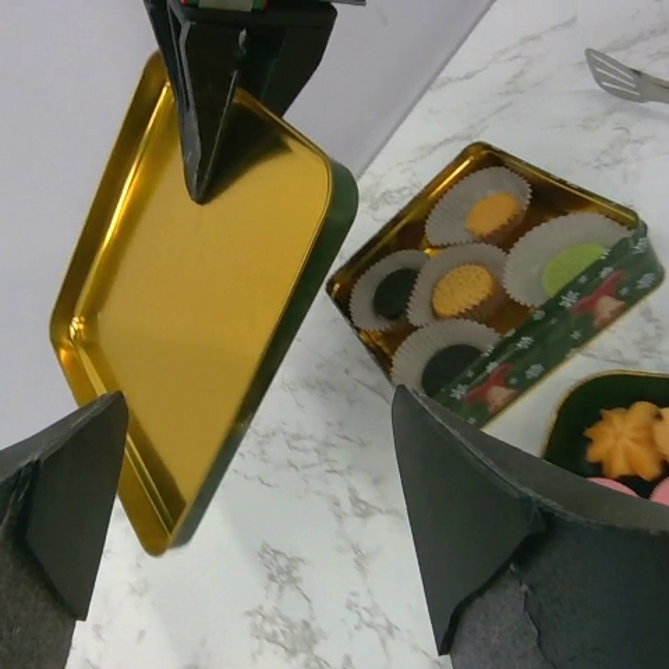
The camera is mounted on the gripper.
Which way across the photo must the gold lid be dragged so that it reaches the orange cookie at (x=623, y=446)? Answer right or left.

Right

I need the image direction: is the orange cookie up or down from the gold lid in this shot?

Down

